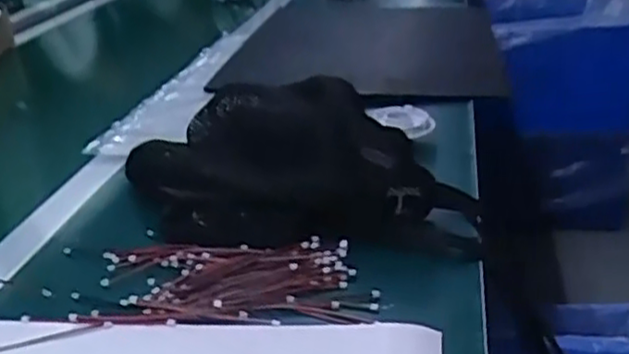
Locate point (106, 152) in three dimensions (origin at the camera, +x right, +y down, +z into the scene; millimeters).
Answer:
(-211, -24, 716)

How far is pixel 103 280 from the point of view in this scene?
0.506 meters

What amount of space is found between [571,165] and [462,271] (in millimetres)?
1755

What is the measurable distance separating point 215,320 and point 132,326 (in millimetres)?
55

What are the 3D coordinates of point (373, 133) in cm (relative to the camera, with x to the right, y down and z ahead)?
(4.5, -3.3, 53.9)

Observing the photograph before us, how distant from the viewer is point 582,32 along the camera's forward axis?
79.09 inches

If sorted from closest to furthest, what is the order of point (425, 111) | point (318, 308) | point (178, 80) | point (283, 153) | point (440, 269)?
point (318, 308) → point (440, 269) → point (283, 153) → point (425, 111) → point (178, 80)

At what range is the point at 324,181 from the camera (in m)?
0.576

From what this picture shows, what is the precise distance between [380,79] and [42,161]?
2.677 ft

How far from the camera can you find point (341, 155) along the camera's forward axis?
538 millimetres

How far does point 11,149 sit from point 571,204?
1581 millimetres

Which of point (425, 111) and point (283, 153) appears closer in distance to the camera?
point (283, 153)

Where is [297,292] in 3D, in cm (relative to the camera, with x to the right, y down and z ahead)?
(-1.1, 7.7, 47.0)

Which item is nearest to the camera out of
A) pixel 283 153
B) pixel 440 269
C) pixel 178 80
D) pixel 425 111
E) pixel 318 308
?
pixel 318 308

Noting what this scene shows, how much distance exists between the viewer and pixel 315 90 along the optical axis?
543 millimetres

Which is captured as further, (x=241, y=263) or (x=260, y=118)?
(x=260, y=118)

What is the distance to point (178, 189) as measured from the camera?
60.5 cm

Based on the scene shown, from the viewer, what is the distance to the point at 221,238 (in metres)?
0.556

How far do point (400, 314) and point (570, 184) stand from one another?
1.803m

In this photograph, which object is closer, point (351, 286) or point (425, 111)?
point (351, 286)

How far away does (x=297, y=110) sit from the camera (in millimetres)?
547

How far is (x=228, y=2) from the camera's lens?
139.4cm

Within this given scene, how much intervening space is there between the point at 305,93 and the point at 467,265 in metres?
0.177
